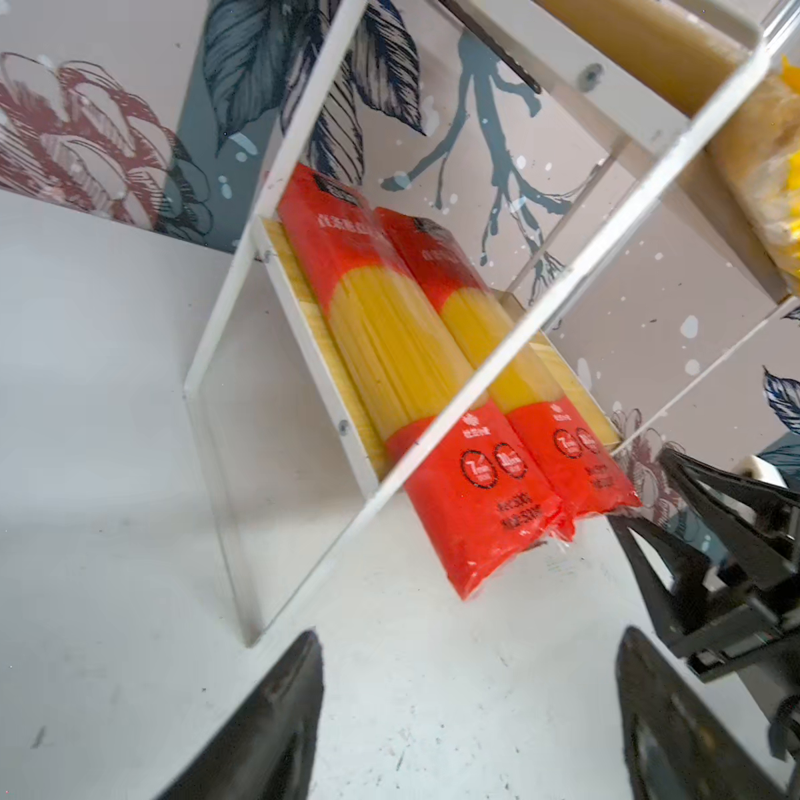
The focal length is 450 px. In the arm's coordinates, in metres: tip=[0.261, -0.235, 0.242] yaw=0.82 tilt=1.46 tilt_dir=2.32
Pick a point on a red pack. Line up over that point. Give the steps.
Red pack: at (485, 501)
Spot straight below the gripper: below the picture
Error right in the picture ≈ 0.045 m
Error up in the picture ≈ 0.097 m
Picture right, in the arm's axes = (cos(yaw), sin(yaw)) = (cos(0.82), sin(0.82)) = (0.682, 0.731)
Picture up, in the arm's axes = (-sin(yaw), cos(yaw)) = (-0.731, 0.682)
Move = error right · picture right + error up · picture up = 0.045 · (0.682, 0.731) + 0.097 · (-0.731, 0.682) = (-0.040, 0.099) m
New position = tip + move = (0.261, -0.235) + (-0.040, 0.099) = (0.221, -0.136) m
Length of the move = √((-0.040)² + 0.099²) = 0.107 m
Lined up to begin with (within 0.02 m)? 0.107 ≥ 0.02, so no
